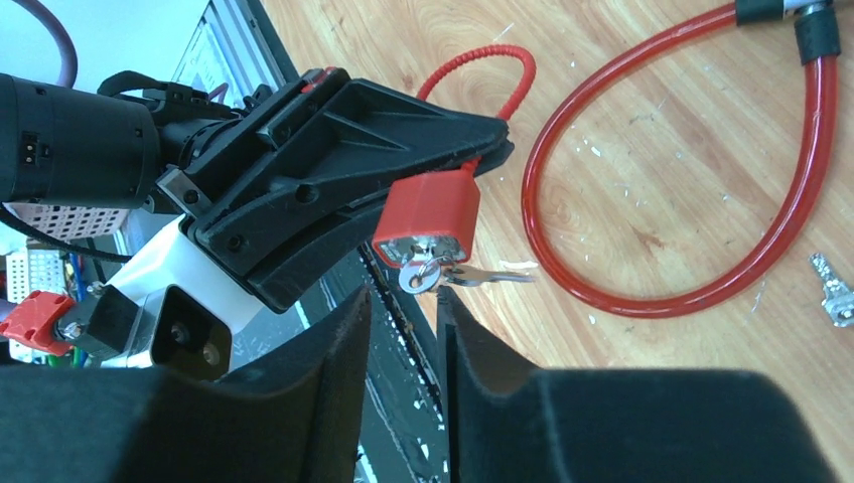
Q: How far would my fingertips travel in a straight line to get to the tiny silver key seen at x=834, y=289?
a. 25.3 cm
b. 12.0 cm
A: a
